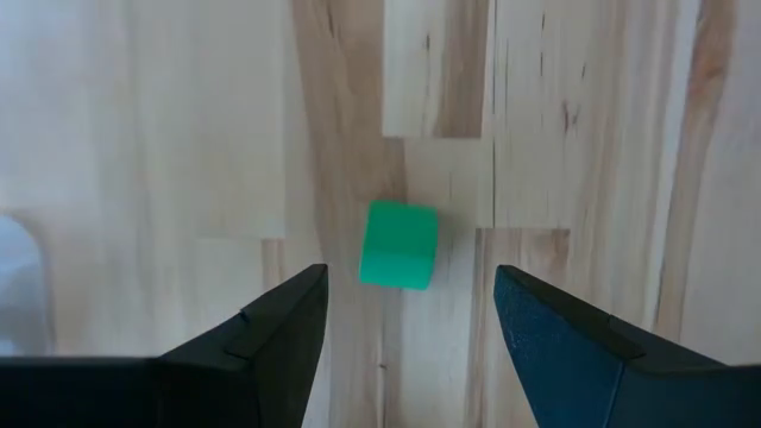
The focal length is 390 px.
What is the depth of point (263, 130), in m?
0.174
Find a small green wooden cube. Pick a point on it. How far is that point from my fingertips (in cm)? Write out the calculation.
Where the fingertips would meet: at (418, 285), depth ~ 11.0 cm
Small green wooden cube: at (398, 243), depth ~ 16.5 cm
Ahead = object depth - fingertip depth = 16.5 - 11.0 = 5.5 cm
Right of the fingertips ~ -0.3 cm
Down from the fingertips ~ -0.8 cm
Straight-line distance = sqrt(ahead**2 + right**2 + down**2) = sqrt(5.5**2 + (-0.3)**2 + (-0.8)**2) = 5.6 cm
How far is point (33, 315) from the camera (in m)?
0.185
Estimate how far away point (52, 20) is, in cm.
16.8
